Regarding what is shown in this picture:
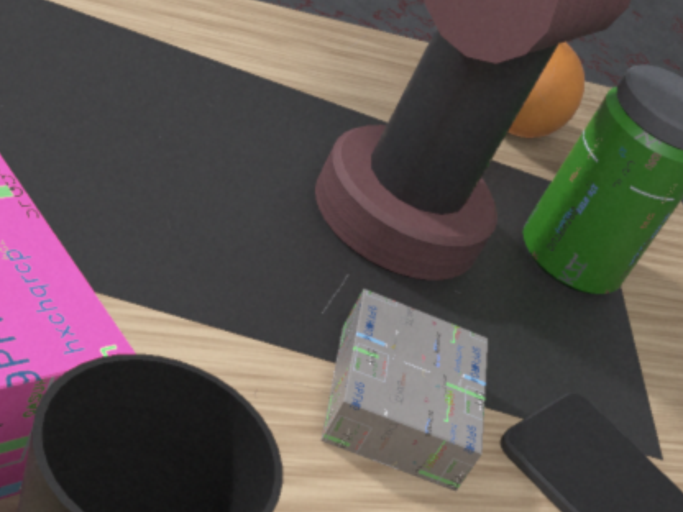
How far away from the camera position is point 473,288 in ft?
2.501

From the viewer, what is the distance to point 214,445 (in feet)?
1.553

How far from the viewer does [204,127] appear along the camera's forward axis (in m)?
0.777

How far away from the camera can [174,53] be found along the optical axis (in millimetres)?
825

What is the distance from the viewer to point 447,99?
2.280 ft

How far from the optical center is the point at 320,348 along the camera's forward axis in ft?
2.195

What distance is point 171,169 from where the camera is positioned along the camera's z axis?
733 mm

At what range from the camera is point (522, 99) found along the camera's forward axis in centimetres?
70.1

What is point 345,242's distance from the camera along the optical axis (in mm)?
739
